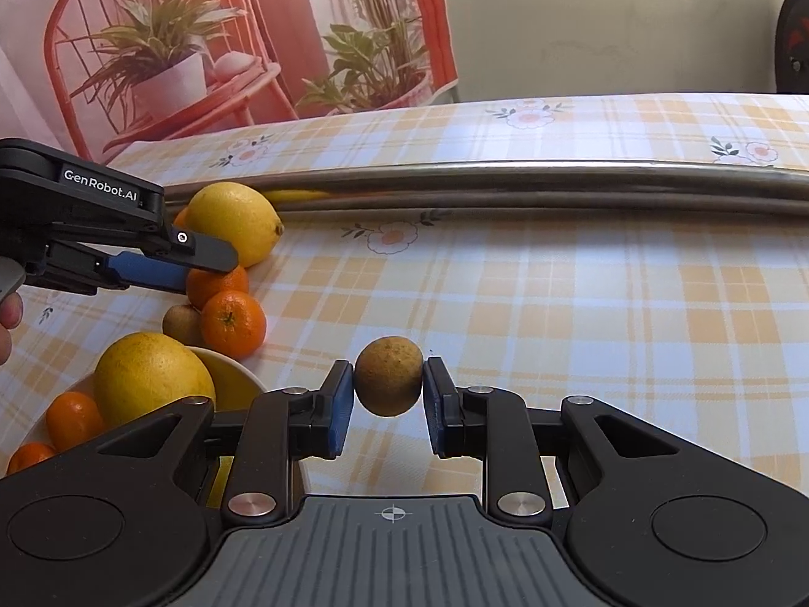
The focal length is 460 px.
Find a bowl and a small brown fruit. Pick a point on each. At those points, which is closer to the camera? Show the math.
Bowl: at (236, 386), depth: about 19.0 cm
Small brown fruit: at (390, 364), depth: about 13.0 cm
Compare the depths: 13.0 < 19.0
Closer to the camera: small brown fruit
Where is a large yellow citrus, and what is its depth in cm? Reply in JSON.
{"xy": [144, 372], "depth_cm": 16.9}
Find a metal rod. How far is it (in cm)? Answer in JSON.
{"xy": [509, 184], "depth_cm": 25.0}
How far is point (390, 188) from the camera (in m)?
0.280
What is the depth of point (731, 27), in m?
0.891
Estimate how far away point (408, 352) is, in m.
0.133
